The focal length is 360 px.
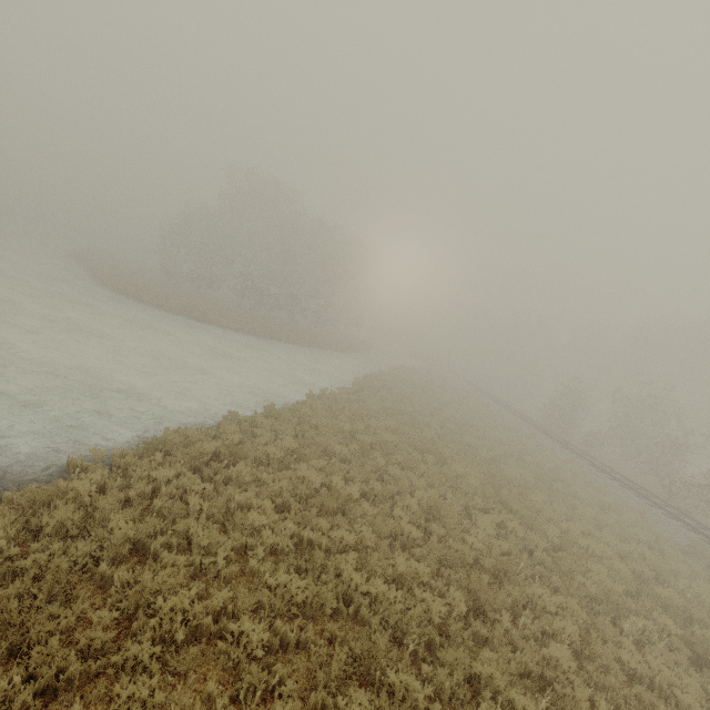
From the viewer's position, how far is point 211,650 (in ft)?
15.1

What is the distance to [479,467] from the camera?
1539 centimetres

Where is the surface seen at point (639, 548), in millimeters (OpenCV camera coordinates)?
(10514, 7153, 13117)

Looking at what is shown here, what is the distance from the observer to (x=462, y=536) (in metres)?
9.85

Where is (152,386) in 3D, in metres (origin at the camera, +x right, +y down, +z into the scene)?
(-7.91, 1.24, 13.87)

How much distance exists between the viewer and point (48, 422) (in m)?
9.13

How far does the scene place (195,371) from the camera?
17609 mm

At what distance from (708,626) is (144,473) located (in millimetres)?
14366

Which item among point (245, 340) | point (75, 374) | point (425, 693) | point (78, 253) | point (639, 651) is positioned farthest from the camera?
point (78, 253)

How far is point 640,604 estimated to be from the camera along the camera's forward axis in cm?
924

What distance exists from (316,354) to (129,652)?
3062 centimetres

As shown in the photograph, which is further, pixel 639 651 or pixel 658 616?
pixel 658 616

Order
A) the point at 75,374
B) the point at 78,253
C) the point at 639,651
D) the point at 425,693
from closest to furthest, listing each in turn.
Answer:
the point at 425,693 < the point at 639,651 < the point at 75,374 < the point at 78,253

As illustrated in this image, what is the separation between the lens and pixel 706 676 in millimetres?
7473

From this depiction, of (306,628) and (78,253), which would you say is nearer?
(306,628)

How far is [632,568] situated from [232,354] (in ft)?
71.2

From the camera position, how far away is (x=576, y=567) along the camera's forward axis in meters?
9.77

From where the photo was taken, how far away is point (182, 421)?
37.8 feet

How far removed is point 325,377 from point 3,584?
69.3 ft

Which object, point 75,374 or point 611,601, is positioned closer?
point 611,601
